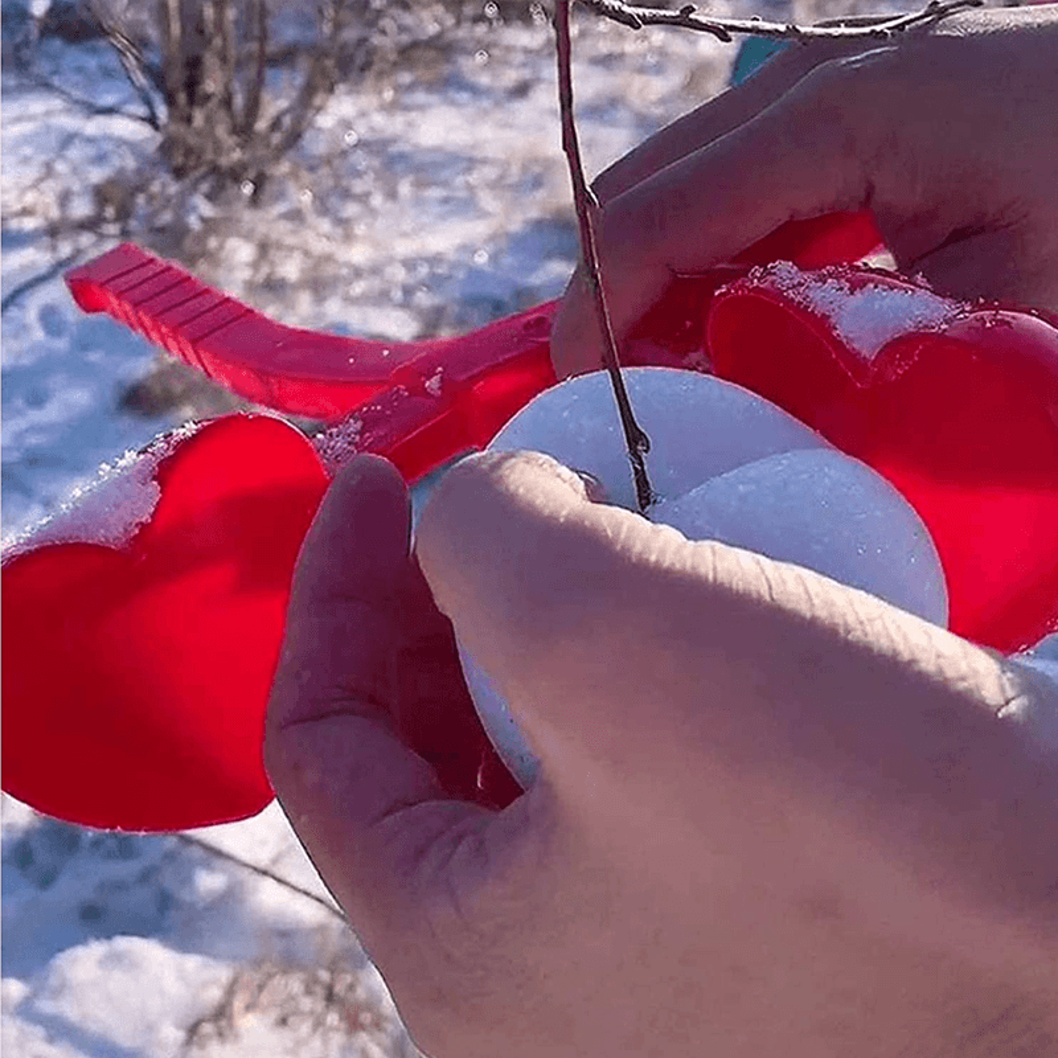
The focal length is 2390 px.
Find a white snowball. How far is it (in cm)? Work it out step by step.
Pixel: (726, 495)
Edges: (492, 447), (917, 515)
Span in the image = √((917 − 492)² + (515 − 447)²) = 430 px
Physical span ≈ 7.0 cm
Depth = focal length × physical span / span in the image = 2390 × 7.0 / 430 = 38.9 cm
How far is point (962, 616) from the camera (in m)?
0.435
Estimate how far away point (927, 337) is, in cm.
40.7
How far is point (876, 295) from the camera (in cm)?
41.7
